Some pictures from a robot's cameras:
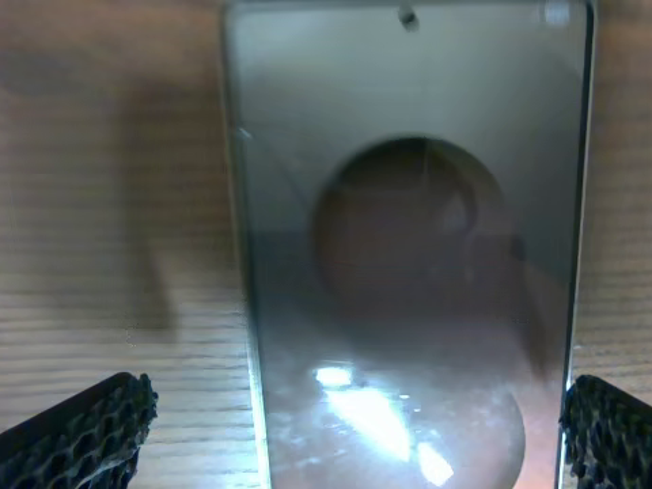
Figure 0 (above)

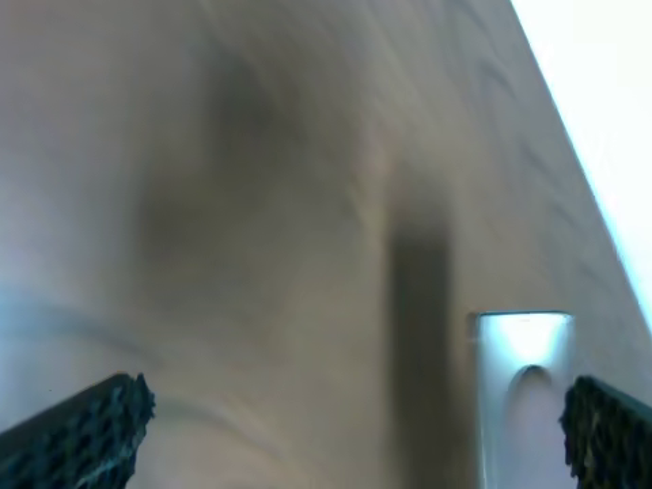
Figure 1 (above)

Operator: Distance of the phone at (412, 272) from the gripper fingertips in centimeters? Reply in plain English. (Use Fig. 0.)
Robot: approx 3 centimeters
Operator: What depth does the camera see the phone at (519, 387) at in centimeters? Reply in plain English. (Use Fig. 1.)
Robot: 23 centimeters.
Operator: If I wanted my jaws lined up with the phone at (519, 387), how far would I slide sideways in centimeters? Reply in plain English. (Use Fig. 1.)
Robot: About 8 centimeters right, I think.
